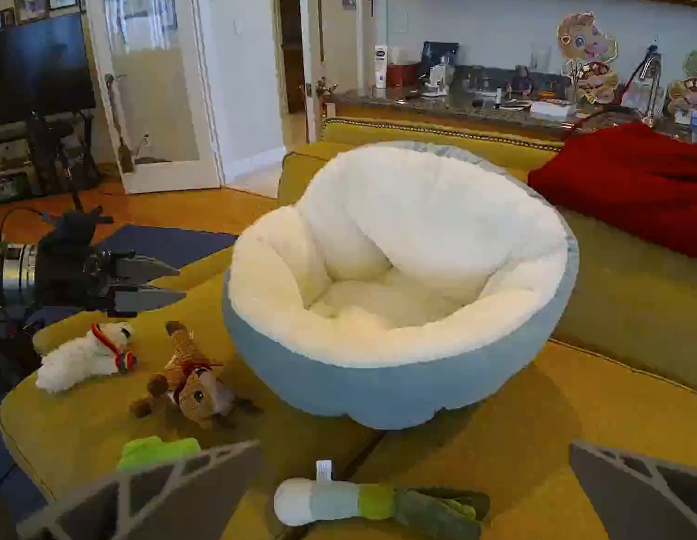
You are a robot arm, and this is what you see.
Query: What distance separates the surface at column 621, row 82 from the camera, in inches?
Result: Around 72.1 in.
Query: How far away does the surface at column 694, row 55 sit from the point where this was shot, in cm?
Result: Somewhere near 160.5 cm.
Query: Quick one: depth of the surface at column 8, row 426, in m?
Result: The surface at column 8, row 426 sits about 0.705 m away.
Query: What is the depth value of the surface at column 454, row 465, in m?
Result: I'd estimate 0.539 m.
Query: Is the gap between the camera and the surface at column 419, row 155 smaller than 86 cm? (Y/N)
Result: Y.
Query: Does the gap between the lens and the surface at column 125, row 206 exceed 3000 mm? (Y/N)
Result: Y.
